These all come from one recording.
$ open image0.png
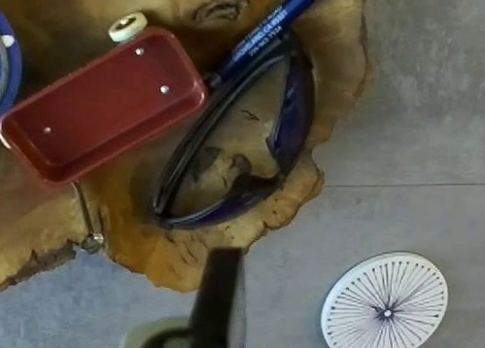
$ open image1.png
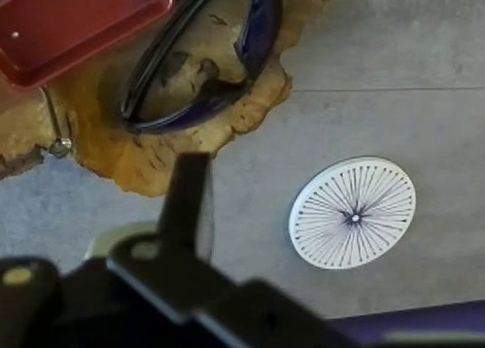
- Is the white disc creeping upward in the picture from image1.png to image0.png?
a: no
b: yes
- a: no
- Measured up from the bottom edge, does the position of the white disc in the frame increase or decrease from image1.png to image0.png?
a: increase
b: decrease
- b: decrease
